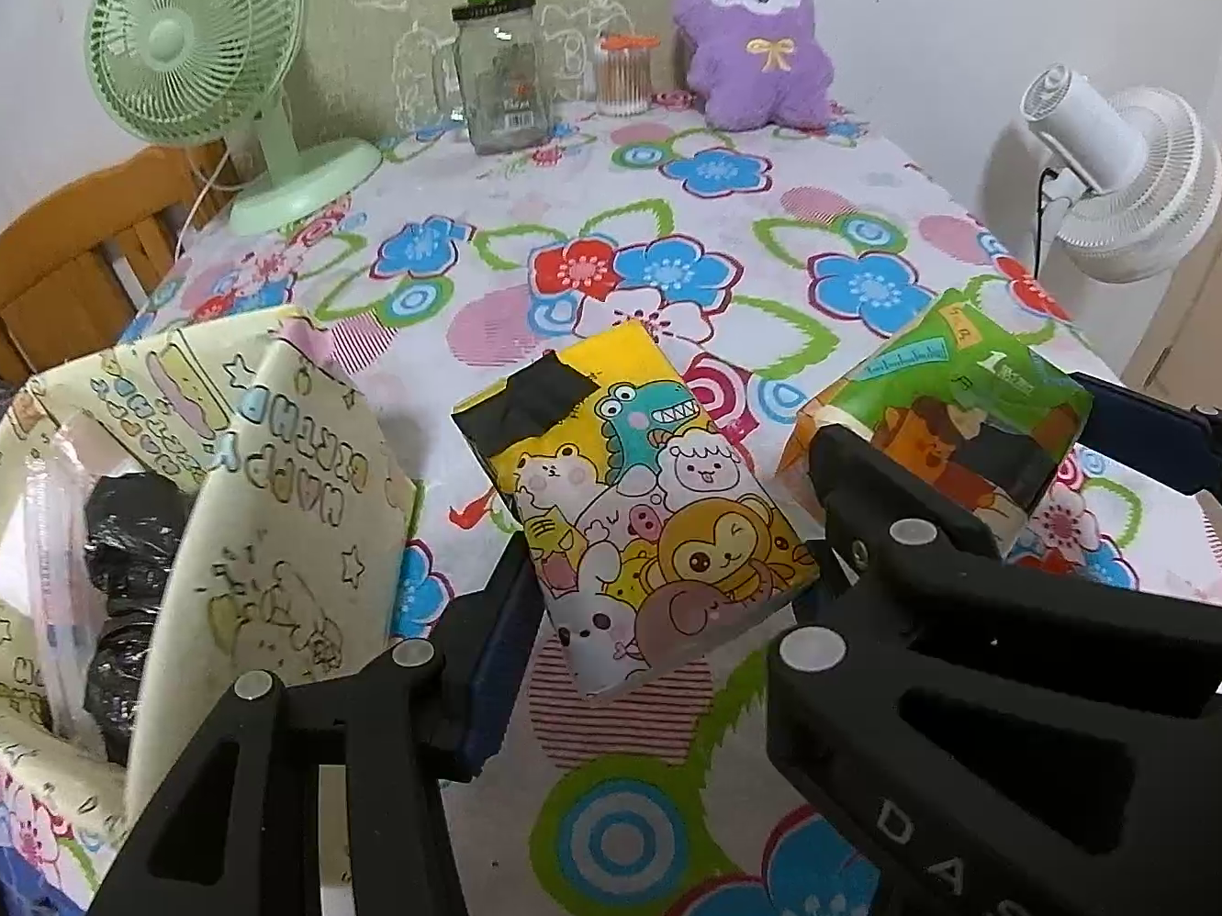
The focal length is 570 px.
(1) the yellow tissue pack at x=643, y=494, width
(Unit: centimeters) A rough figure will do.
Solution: 5 cm
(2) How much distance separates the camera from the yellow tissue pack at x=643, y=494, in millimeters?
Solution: 107 mm
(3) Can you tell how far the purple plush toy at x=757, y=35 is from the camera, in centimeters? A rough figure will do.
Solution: 42 cm
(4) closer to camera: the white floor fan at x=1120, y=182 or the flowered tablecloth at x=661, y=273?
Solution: the flowered tablecloth
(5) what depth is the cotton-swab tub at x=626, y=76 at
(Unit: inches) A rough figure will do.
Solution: 19 in
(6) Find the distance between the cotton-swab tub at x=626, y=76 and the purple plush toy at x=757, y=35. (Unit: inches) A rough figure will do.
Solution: 5 in
